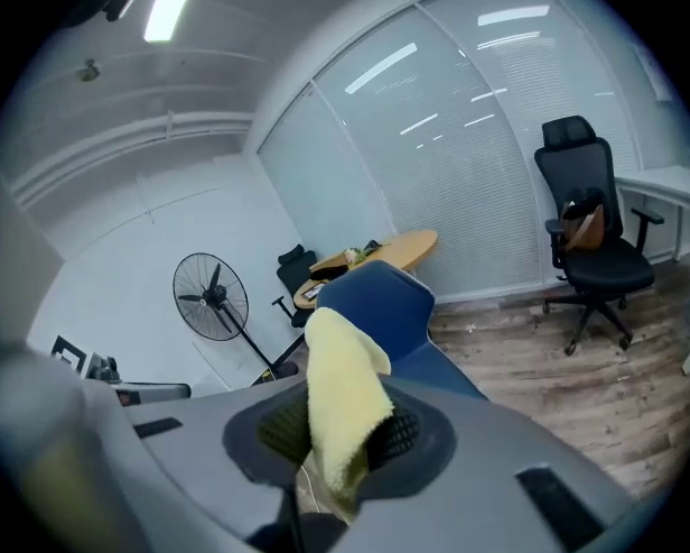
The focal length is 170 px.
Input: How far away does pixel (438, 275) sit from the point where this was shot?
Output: Roughly 1319 millimetres.
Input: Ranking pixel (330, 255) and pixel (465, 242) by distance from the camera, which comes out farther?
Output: Pixel (330, 255) is further away.
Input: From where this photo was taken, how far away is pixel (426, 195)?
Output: Its depth is about 1096 millimetres.
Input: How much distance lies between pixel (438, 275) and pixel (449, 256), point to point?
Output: ~195 millimetres
